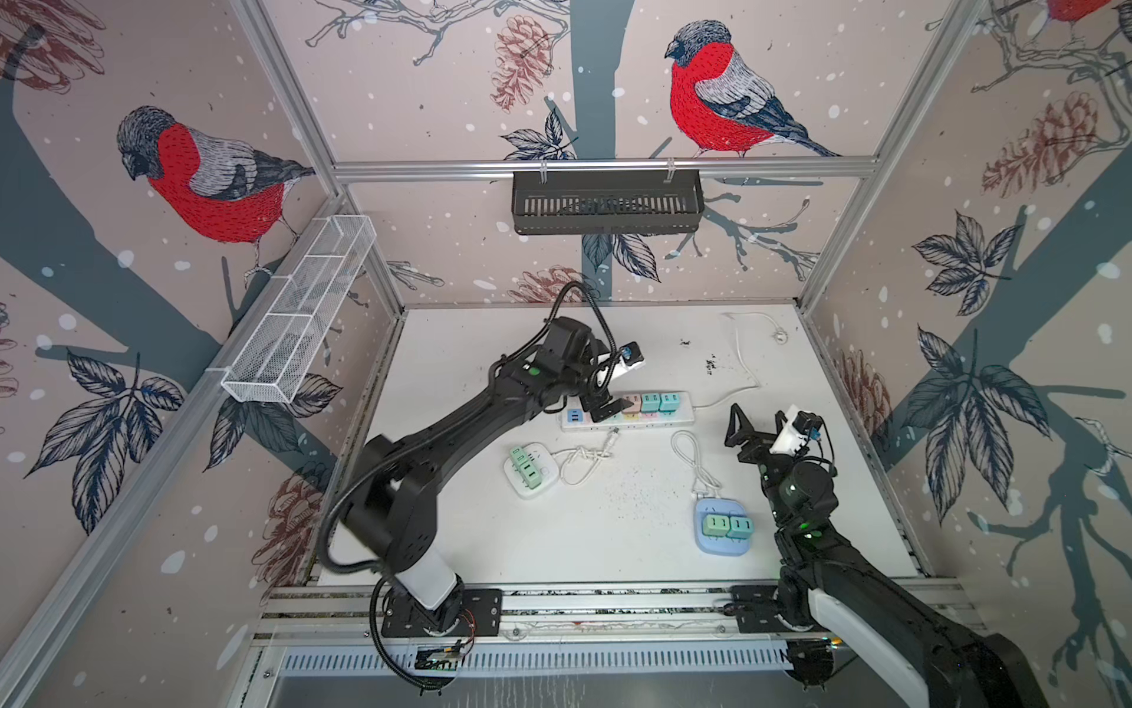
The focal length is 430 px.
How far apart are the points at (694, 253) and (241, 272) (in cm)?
99.6
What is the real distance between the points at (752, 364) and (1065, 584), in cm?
61.5
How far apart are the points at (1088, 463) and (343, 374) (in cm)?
130.8
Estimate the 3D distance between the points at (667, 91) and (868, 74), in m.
0.382
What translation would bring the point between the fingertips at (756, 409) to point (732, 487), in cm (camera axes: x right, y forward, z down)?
-2.1, 6.6, 17.2
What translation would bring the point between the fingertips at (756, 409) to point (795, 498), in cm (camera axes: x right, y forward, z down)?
-1.8, -18.4, 10.3
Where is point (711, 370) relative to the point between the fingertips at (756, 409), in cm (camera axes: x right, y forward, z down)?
-0.4, 26.4, -5.5
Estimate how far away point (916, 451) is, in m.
0.853
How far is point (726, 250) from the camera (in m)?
1.145
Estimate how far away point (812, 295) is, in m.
1.224
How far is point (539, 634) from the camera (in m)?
0.729
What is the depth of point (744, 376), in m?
1.076
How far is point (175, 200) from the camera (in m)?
0.612
